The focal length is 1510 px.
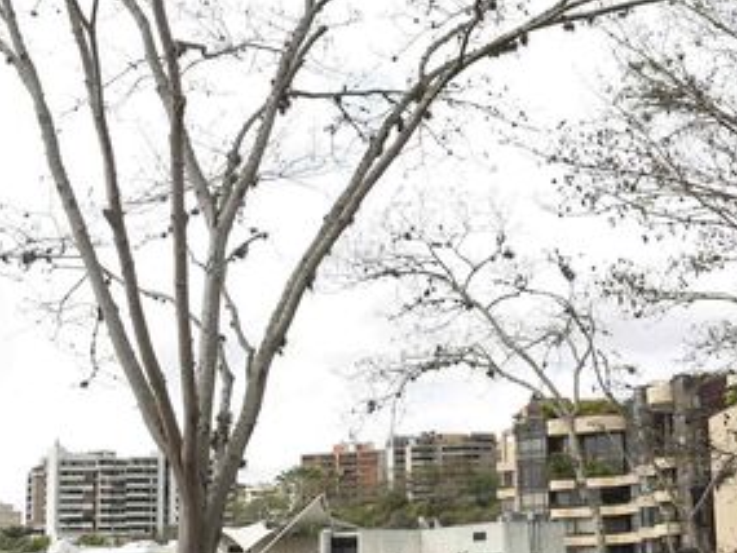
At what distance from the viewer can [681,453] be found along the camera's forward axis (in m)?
18.1

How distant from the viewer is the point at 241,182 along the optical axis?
1287cm

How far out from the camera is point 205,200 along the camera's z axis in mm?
13147

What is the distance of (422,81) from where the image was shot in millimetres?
13354

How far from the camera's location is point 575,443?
15386mm

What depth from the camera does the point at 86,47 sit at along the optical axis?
12156 mm

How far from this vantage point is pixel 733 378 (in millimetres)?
22576

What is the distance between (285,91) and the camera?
13234mm

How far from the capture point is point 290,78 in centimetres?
1328
